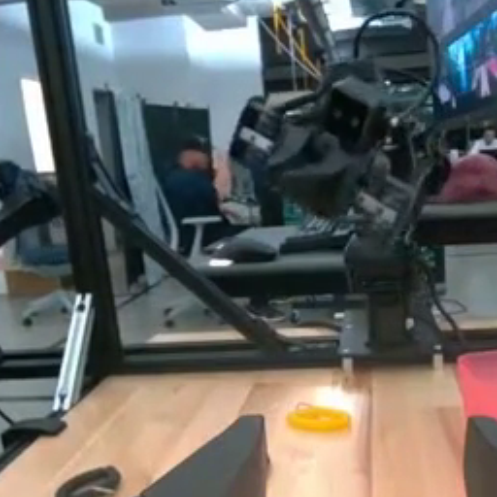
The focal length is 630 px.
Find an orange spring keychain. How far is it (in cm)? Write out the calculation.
Location: (309, 418)
Endpoints: (288, 415), (349, 423)
Size in the image = sqrt((349 - 288)^2 + (423 - 415)^2) = 62 px
True size ≈ 6.4 cm
Distance = focal length * true size / size in the image = 630 * 6.4 / 62 = 65.0 cm
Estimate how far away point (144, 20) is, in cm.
494.0
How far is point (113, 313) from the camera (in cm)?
79.3
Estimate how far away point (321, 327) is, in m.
0.919
